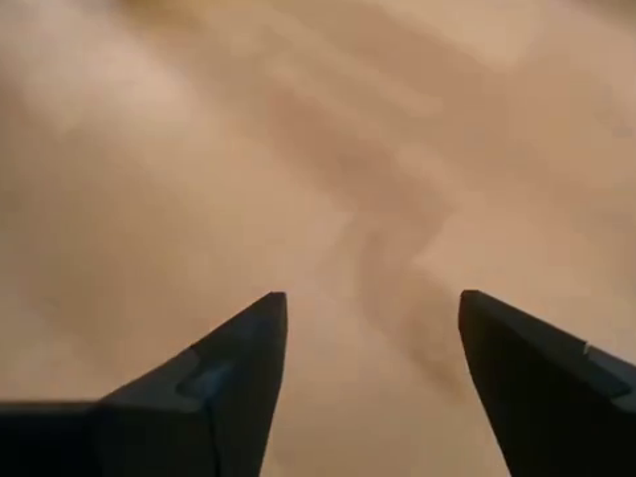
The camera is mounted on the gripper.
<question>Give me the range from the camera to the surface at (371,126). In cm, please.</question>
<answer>29.1cm</answer>
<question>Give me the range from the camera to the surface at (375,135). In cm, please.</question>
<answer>28.8cm</answer>
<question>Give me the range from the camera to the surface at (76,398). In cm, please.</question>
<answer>28.4cm</answer>
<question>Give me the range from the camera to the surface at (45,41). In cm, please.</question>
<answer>39.5cm</answer>
